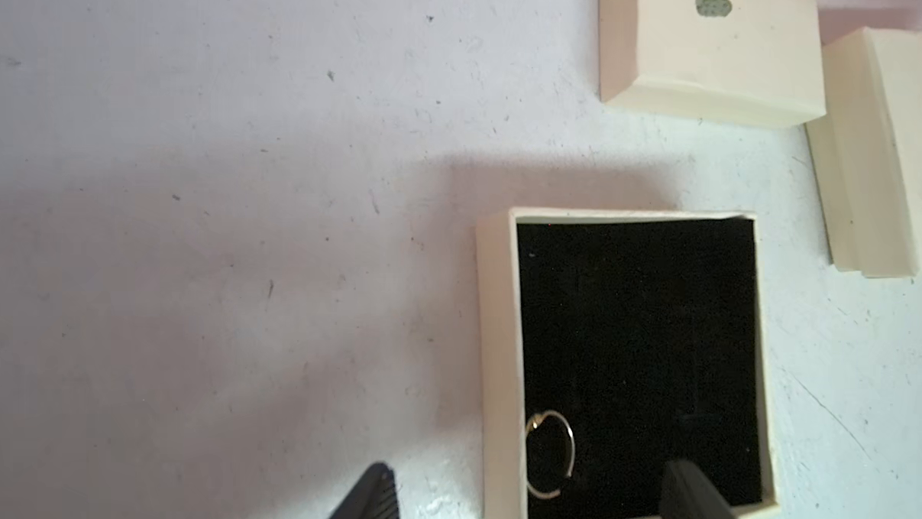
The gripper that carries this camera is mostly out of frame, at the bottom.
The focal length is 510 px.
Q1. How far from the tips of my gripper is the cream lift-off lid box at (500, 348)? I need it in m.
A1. About 0.048 m.

